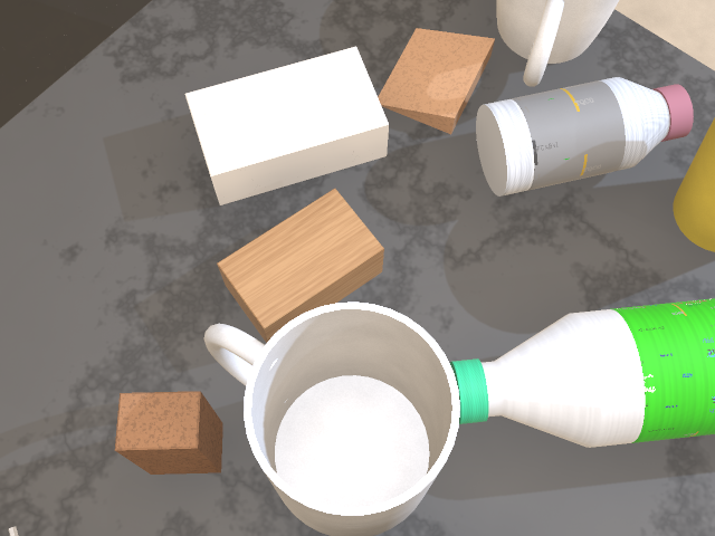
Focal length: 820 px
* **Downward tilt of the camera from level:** 67 deg
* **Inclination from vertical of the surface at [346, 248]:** 90 deg
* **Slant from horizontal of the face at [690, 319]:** 30 deg
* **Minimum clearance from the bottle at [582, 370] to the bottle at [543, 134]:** 0.078 meters
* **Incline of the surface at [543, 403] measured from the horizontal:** 46 deg
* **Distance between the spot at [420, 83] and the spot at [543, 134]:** 0.095 meters
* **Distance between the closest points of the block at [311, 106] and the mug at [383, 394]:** 0.097 meters
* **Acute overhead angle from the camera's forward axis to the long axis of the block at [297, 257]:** 53 deg
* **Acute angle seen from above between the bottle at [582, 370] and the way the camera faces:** 83 deg
